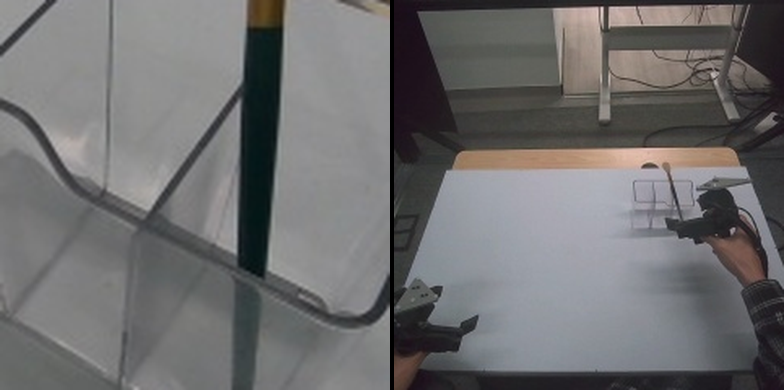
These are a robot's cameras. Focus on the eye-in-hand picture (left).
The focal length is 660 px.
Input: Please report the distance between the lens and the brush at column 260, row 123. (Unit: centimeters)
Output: 15.0 cm
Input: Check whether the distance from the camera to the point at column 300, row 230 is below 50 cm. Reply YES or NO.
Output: YES
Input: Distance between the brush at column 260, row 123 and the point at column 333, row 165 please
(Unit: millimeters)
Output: 36 mm
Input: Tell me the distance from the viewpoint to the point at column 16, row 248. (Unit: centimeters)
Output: 15.5 cm
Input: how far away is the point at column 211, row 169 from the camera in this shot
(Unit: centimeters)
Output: 15.9 cm
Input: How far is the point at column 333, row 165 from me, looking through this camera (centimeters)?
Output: 17.9 cm
